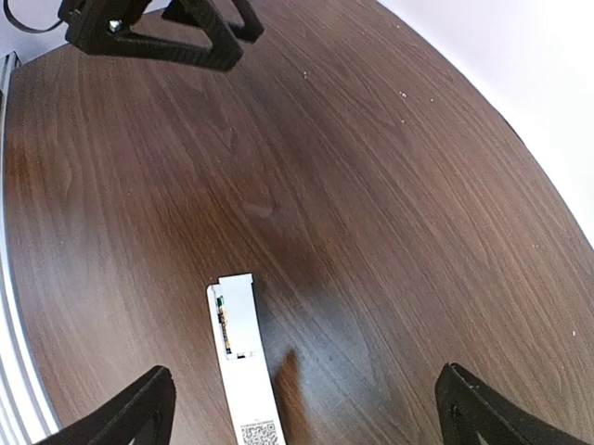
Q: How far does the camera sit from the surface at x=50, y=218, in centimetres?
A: 25.4 centimetres
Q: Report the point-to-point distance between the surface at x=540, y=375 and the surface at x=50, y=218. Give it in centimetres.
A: 57.2 centimetres
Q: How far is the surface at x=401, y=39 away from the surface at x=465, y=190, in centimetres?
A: 31.2 centimetres
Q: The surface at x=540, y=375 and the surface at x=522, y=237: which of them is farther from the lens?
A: The surface at x=522, y=237
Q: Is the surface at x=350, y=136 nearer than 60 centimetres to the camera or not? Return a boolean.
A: True
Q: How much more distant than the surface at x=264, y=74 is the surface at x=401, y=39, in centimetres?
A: 10.0 centimetres
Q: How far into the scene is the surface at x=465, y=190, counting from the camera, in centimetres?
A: 35.0 centimetres
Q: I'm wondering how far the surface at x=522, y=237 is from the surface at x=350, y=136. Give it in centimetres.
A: 25.8 centimetres
